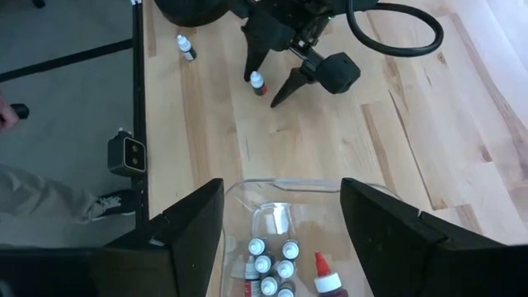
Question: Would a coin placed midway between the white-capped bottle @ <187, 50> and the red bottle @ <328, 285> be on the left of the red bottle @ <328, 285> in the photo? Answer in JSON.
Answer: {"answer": "yes"}

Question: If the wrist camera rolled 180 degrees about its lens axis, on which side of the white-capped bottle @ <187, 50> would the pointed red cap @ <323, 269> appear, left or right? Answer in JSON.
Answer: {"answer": "left"}

